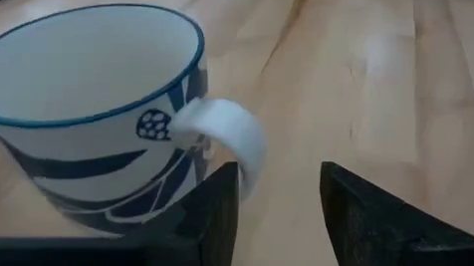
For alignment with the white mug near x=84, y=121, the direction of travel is left.
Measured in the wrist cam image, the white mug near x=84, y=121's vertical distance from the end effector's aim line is two centimetres up.
